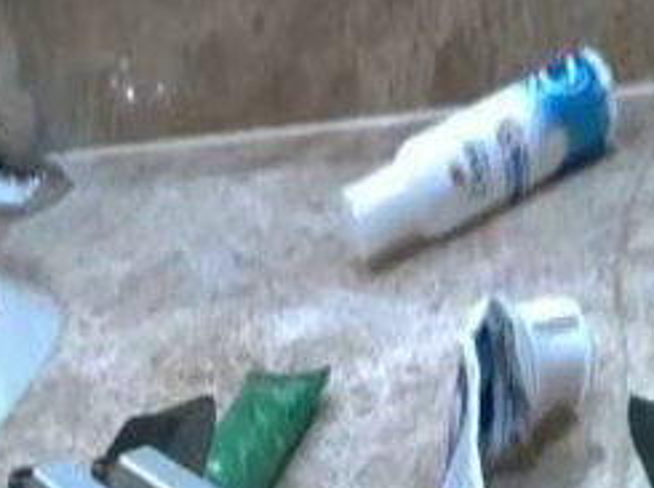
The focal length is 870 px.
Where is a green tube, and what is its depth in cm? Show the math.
Location: (273, 409)
Opposite edges: (233, 405), (297, 443)
Span in pixels = sqrt((297 - 233)**2 + (443 - 405)**2) = 74 px
Actual span ~ 2.6 cm
Depth = focal length * actual span / span in pixels = 870 * 2.6 / 74 = 30.6 cm
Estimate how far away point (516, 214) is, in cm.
41.4
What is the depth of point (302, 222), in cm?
48.2
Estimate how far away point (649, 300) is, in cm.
33.5
